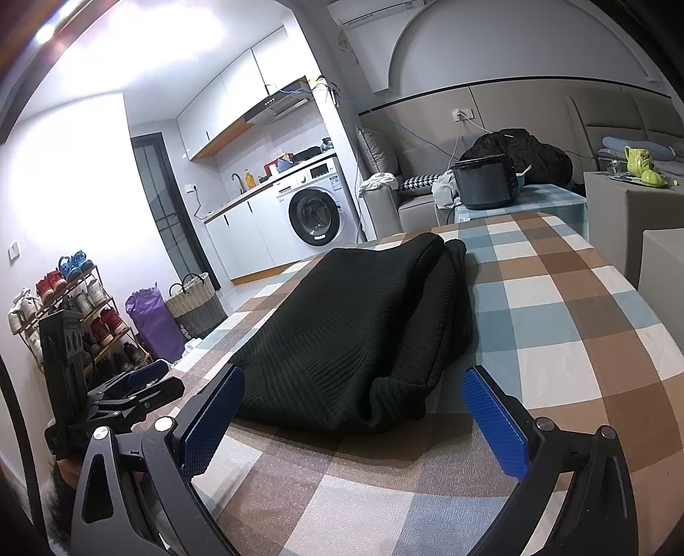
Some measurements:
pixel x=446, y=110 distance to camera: 188 cm
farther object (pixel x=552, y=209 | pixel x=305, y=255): Pixel x=305, y=255
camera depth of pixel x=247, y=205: 239 cm
